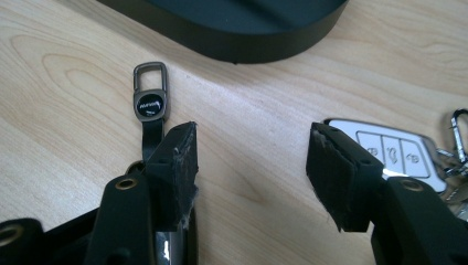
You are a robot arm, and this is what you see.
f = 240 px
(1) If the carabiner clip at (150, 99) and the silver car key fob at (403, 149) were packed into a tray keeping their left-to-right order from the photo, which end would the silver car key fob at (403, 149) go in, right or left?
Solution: Right.
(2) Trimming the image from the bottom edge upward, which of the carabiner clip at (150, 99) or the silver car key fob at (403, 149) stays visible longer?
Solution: The carabiner clip.
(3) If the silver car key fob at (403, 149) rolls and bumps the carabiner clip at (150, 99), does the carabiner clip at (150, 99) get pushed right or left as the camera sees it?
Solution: Left.
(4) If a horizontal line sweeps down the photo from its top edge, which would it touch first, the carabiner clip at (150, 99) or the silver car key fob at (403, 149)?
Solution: The carabiner clip.
